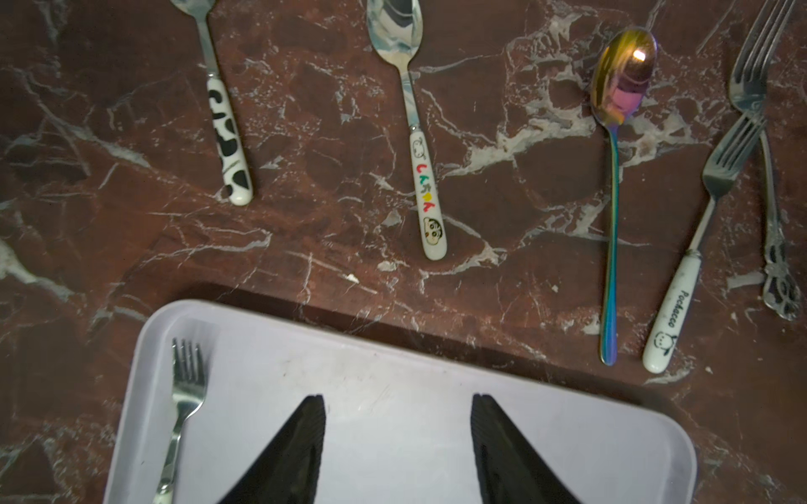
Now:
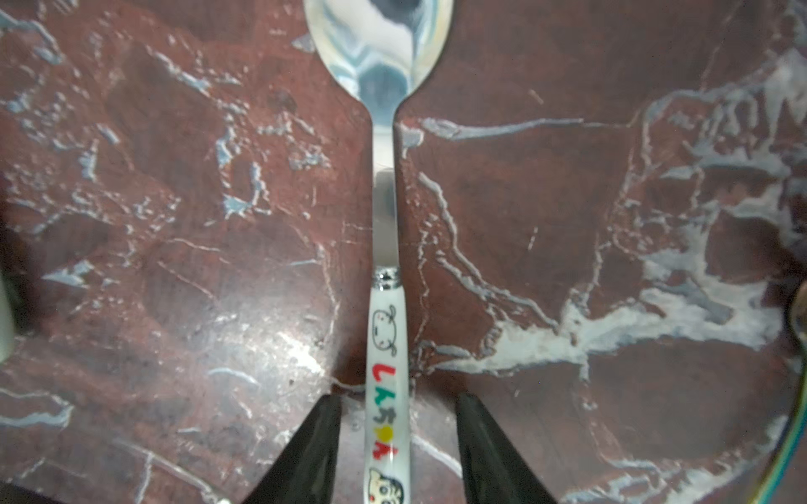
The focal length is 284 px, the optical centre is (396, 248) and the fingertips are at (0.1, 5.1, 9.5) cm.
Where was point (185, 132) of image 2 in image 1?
[322, 91]
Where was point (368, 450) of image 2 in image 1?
[421, 209]
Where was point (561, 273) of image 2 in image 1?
[491, 119]
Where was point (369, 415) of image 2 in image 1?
[418, 191]
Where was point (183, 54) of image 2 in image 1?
[320, 61]
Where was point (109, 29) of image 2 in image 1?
[290, 57]
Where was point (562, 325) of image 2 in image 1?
[498, 143]
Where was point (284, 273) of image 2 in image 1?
[369, 144]
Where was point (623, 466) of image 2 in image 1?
[548, 210]
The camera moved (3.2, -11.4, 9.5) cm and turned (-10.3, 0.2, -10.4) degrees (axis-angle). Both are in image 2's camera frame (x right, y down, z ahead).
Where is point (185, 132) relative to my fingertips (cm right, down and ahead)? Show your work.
In image 1: (322, 91)
Lens distortion: small
Corrected for the turn = (322, 91) rotated by (10.3, -0.2, 10.4) degrees = (350, 3)
Disparity in x = 350 - 185 = 165 px
Pixels from centre = 350 - 396 = -46 px
Depth = (focal length × move right - pixels from centre × move ahead) / disparity = (284 × 3.2 - (-46) × 9.5) / 165 = (908.8 - (-437)) / 165 = 1345.8 / 165 = 8.2 cm
Right of the camera ≈ -6.1 cm
Down from the camera ≈ -3.1 cm
Offset = (right, down, depth) - fingertips = (-6.1, -3.1, 8.2) - (0.1, 5.1, 9.5) = (-6.2, -8.2, -1.3) cm
Would the fingertips close on that exact spot? no
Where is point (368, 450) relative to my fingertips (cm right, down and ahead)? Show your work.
In image 1: (421, 209)
Lens distortion: small
Corrected for the turn = (421, 209) rotated by (10.3, -0.2, 10.4) degrees = (433, 161)
Disparity in y = 161 - 450 = -289 px
Pixels from centre = 161 - 248 = -87 px
Depth = (focal length × move down - pixels from centre × move ahead) / disparity = (284 × (-11.4) - (-87) × 9.5) / (-289) = (-3237.6 - (-826.5)) / (-289) = -2411.1 / (-289) = 8.3 cm
Right of the camera ≈ -0.8 cm
Down from the camera ≈ 5.6 cm
Offset = (right, down, depth) - fingertips = (-0.8, 5.6, 8.3) - (0.1, 5.1, 9.5) = (-0.9, 0.5, -1.2) cm
Would the fingertips close on that exact spot? yes
